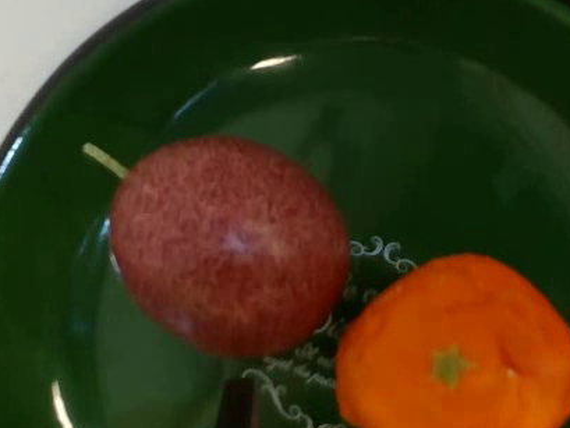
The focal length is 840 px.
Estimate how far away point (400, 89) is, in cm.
26.0
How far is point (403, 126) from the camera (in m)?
0.259
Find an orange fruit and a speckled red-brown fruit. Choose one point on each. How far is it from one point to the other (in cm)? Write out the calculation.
Orange fruit: at (459, 368), depth ≈ 20.3 cm
Speckled red-brown fruit: at (229, 243), depth ≈ 20.5 cm
Gap in the image plane ≈ 6.3 cm
Depth gap = 20.5 − 20.3 = 0.2 cm
Total distance = √(gap in the image plane² + depth gap²) = √(6.3² + 0.2²) = 6.3 cm
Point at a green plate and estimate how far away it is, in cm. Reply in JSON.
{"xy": [21, 340], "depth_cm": 25.4}
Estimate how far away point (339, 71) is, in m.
0.264
